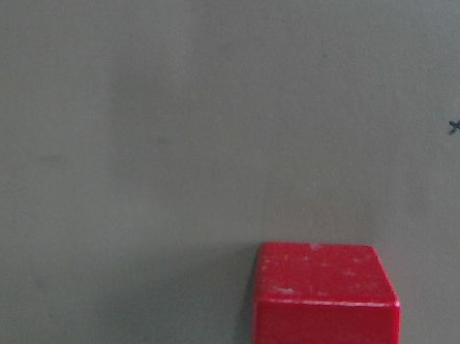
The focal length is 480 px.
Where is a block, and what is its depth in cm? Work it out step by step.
Pixel: (324, 296)
Opposite edges: (253, 297), (396, 297)
Size in the image = 396 - 253 = 143 px
Actual size: about 4.9 cm
Distance = focal length * actual size / size in the image = 480 * 4.9 / 143 = 16.4 cm
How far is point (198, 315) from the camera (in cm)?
21.5
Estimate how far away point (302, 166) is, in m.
0.208
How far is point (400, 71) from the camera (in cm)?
20.3
